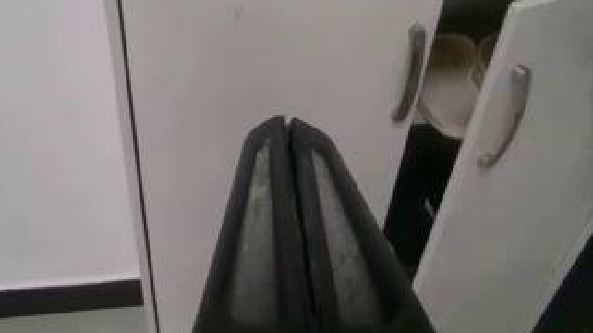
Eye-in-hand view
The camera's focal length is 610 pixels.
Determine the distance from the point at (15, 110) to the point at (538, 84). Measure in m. Looks like 0.599 m.
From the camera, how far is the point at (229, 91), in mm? I'd estimate 464 mm.
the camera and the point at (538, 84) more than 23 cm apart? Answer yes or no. yes
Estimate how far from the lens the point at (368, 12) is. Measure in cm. 44.8 cm, roughly.
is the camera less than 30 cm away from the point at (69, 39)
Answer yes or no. no
